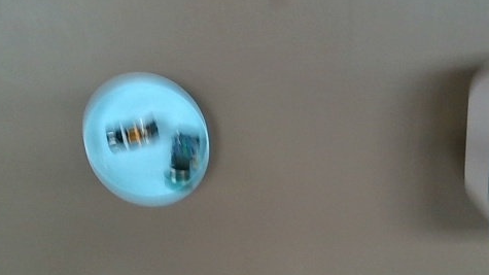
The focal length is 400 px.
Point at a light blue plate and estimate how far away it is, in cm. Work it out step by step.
Pixel: (134, 172)
Edge pixels: (146, 73), (146, 205)
Size in the image = 205 - 73 = 132 px
Actual size ~ 19.6 cm
Distance = focal length * actual size / size in the image = 400 * 19.6 / 132 = 59.4 cm
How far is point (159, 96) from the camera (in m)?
0.57
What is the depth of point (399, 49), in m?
0.52
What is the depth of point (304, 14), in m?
0.52
